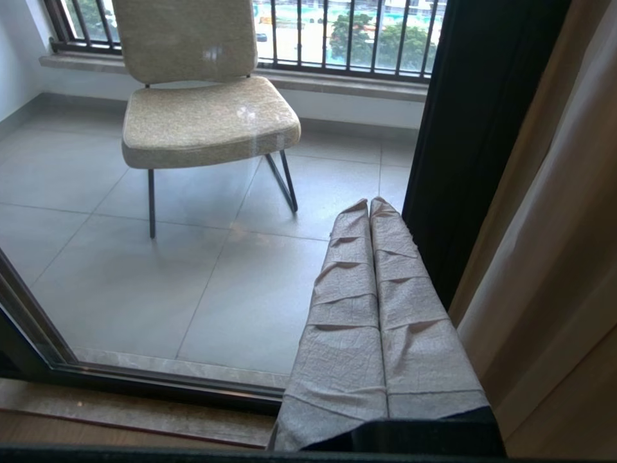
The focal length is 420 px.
(1) Looking at this photo, would you say the spot at 74,371 is nearer to the camera than the spot at 0,310? (Y/N)
Solution: N
(2) Distance of the spot at 576,42 relative to the spot at 71,380? A rough figure will do. Don't use digits.
Solution: One thousand three hundred ninety millimetres
(3) Camera-to-spot at 576,42 range? A rough figure will do. Don't use digits.
Solution: Four hundred twenty-nine millimetres
(4) What's the depth to the spot at 138,427? A rough figure will do. Don't use digits.
Solution: One thousand one hundred seventy-seven millimetres
